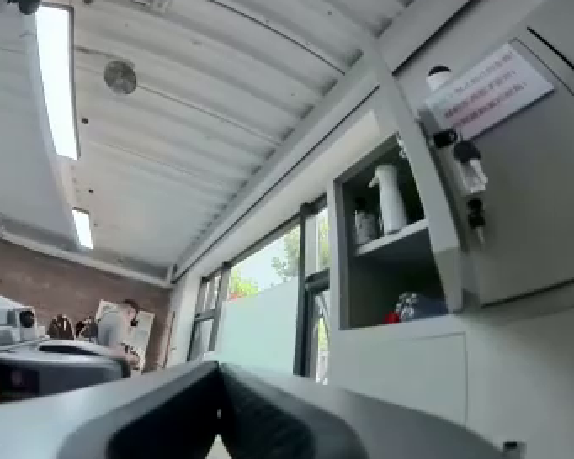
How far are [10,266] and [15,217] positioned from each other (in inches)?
35.70

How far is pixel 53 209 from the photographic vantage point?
8.997ft

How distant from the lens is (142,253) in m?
4.048

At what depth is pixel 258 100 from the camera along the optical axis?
168.8cm

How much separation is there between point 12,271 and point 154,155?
3.868m

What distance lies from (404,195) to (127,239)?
4.086m

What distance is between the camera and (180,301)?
3887 millimetres

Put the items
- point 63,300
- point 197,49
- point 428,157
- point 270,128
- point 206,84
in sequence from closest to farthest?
point 428,157 → point 197,49 → point 206,84 → point 270,128 → point 63,300

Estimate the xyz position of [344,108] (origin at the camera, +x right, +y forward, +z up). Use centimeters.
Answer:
(37.1, 152.7, 74.1)

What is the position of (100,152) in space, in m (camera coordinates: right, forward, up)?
(-1.745, 1.971, 0.779)

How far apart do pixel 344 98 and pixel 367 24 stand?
1.478 ft

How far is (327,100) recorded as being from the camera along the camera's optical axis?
1617mm

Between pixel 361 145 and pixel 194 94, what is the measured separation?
3.887ft

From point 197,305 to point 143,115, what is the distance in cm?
311.9

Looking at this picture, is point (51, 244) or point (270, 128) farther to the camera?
point (51, 244)

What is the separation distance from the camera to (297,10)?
118.4 centimetres

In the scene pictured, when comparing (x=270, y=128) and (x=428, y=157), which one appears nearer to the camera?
(x=428, y=157)

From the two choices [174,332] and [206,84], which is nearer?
[206,84]

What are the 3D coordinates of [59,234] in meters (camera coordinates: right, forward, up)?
(-3.999, 3.414, -0.053)

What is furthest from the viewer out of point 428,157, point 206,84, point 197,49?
point 206,84

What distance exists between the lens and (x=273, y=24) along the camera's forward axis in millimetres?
1240

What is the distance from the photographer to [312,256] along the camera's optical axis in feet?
6.413

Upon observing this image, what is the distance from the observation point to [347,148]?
1.678m
